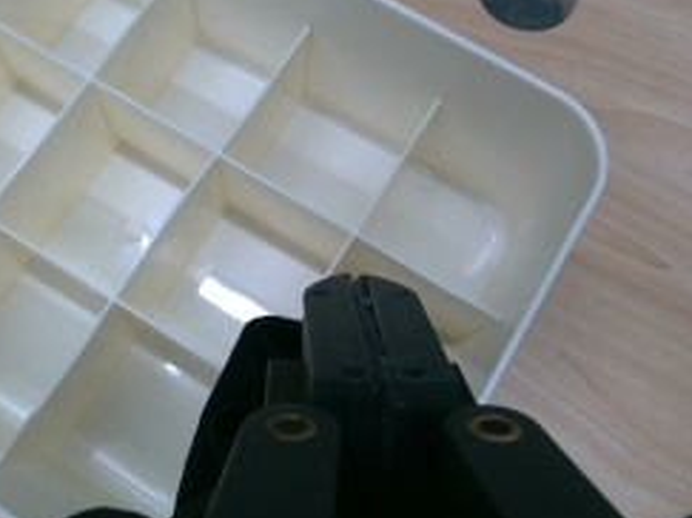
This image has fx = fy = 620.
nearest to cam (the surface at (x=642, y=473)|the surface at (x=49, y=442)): the surface at (x=49, y=442)
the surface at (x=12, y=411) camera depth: 23 cm
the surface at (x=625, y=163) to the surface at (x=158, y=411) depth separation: 5 cm
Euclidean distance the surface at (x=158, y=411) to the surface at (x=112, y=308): 6 cm
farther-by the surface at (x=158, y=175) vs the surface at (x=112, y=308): 6 cm
